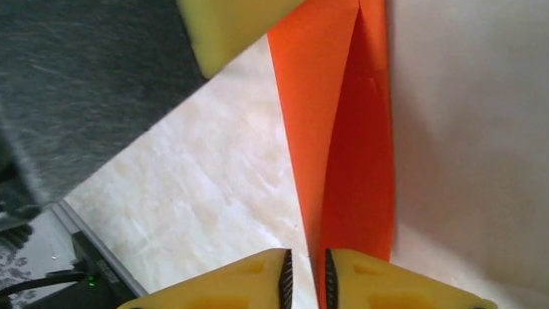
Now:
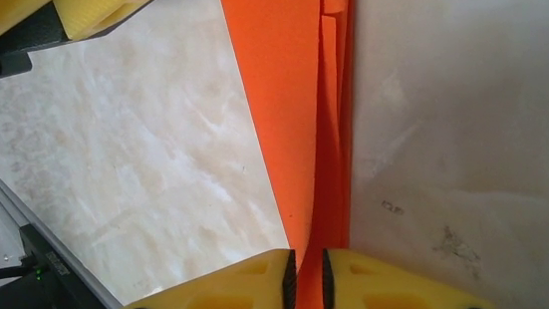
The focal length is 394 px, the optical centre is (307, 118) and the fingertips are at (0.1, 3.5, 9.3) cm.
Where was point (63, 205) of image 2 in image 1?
[116, 222]
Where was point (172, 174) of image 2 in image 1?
[228, 218]
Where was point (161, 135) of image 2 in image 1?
[219, 183]
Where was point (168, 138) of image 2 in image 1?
[226, 187]
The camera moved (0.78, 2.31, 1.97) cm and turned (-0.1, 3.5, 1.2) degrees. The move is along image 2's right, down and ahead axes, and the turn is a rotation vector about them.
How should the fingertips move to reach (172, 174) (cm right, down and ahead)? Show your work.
Same point in image 1: (228, 218)
Lens distortion: small
With the camera's turn undone = (228, 218) rotated by (0.1, -3.5, -1.2) degrees = (205, 221)
Shift in y = 221 - 174 = 47 px
Pixels from centre = 221 - 118 = 103 px
Depth = (focal length · move down - pixels from centre · move ahead) / shift = (394 · 2.31 - 103 · 1.97) / 47 = (910.14 - 202.91) / 47 = 707.23 / 47 = 15.0 cm
Right of the camera = (x - centre x) · depth / focal length = (172 - 307) · 15.0 / 394 = -5.1 cm
Down from the camera = (y - centre y) · depth / focal length = (174 - 118) · 15.0 / 394 = 2.1 cm
From the fingertips = (right, down, depth) - fingertips = (-5.1, 2.1, 15.0) - (0.1, 3.5, 9.3) = (-5.2, -1.4, 5.7) cm
Between the fingers? no
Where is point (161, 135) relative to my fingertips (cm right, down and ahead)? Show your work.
Same point in image 1: (219, 183)
Lens distortion: small
With the camera's turn undone = (219, 183) rotated by (0.1, -3.5, -1.2) degrees = (195, 185)
Shift in y = 185 - 135 = 50 px
Pixels from centre = 185 - 118 = 67 px
Depth = (focal length · move down - pixels from centre · move ahead) / shift = (394 · 2.31 - 67 · 1.97) / 50 = (910.14 - 131.99) / 50 = 778.15 / 50 = 15.6 cm
Right of the camera = (x - centre x) · depth / focal length = (161 - 307) · 15.6 / 394 = -5.8 cm
Down from the camera = (y - centre y) · depth / focal length = (135 - 118) · 15.6 / 394 = 0.7 cm
From the fingertips = (right, down, depth) - fingertips = (-5.8, 0.7, 15.6) - (0.1, 3.5, 9.3) = (-5.9, -2.8, 6.3) cm
Between the fingers? no
